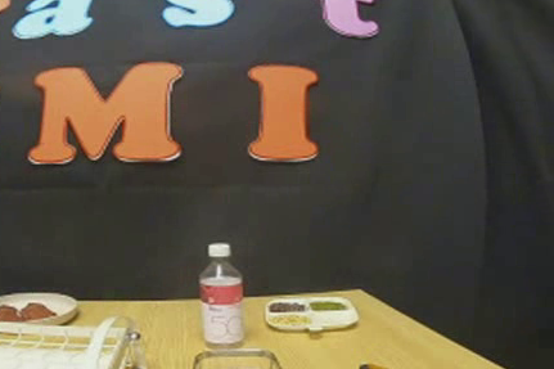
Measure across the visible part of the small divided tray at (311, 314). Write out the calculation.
True size ≈ 16.4 cm
Edge pixels: (264, 314), (357, 314)
Size in pixels = 357 - 264 = 93 px
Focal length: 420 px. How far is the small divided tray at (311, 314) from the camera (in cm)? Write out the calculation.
Distance = focal length · true size / size in pixels = 420 · 16.4 / 93 = 74.1 cm
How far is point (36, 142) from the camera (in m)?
0.862
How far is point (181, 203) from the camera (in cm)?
89.0
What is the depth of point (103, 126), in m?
0.870
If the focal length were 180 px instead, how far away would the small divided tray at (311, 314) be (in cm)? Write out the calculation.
Distance = focal length · true size / size in pixels = 180 · 16.4 / 93 = 31.7 cm
